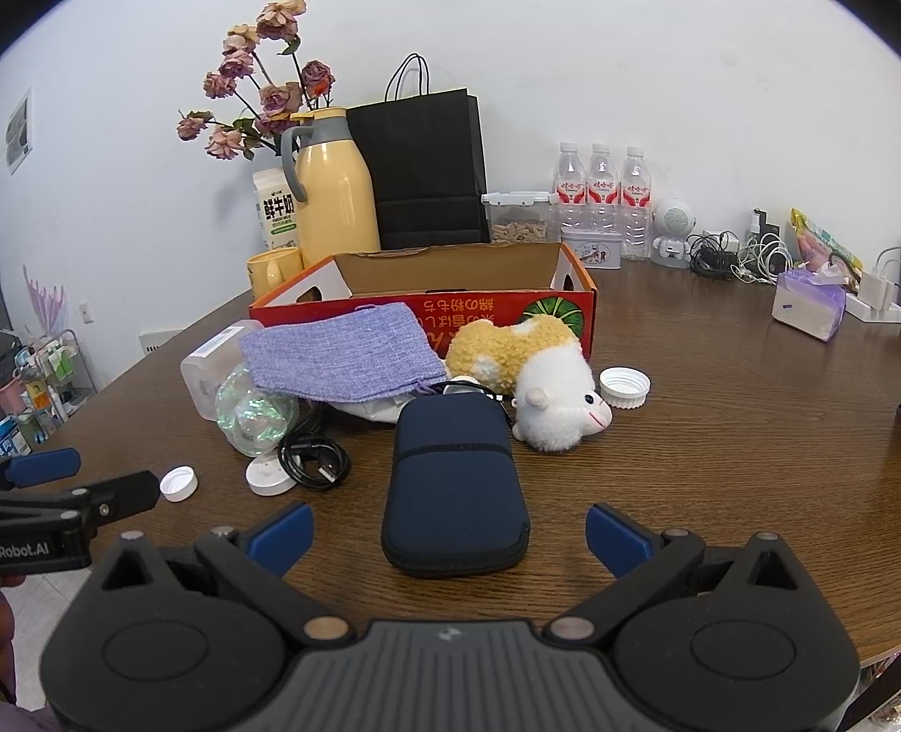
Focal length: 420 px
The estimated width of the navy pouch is 7 cm.
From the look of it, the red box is 55 cm from the camera.
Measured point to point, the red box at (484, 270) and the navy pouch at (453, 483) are 40 cm apart.
